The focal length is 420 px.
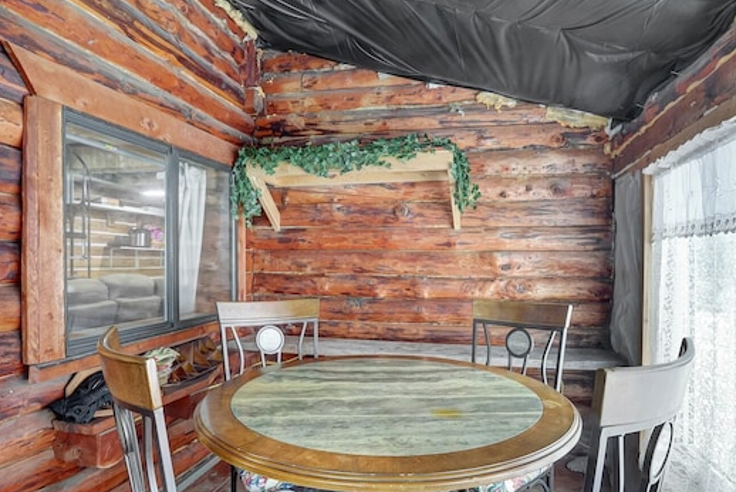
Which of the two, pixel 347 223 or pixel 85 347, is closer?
pixel 85 347

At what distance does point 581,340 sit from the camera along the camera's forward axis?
292cm

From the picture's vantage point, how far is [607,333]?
2883 mm

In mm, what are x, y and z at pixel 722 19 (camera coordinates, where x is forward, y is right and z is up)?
(1552, 1339, 854)

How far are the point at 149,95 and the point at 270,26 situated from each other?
1230mm

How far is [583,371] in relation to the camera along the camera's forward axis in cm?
293

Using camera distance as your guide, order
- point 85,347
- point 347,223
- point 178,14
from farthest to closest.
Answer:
1. point 347,223
2. point 178,14
3. point 85,347

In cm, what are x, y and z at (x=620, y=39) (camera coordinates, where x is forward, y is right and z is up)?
(190, 116, 95)

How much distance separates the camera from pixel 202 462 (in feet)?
9.13

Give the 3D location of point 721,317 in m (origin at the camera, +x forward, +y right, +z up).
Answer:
(1.61, 1.41, -0.29)

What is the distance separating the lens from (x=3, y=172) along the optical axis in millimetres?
1712

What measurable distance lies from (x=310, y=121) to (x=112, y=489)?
275cm

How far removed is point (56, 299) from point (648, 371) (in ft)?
7.14

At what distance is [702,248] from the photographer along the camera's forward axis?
176 cm

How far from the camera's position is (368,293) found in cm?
331

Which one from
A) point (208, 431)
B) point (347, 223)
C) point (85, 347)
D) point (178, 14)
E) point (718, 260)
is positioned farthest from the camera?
point (347, 223)

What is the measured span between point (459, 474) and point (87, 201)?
2157mm

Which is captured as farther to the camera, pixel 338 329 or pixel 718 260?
pixel 338 329

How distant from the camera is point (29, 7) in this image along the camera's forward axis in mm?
1782

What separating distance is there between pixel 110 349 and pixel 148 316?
159cm

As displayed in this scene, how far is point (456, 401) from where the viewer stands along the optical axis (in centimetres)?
135

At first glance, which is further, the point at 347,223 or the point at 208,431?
the point at 347,223

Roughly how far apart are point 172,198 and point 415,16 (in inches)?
71.8
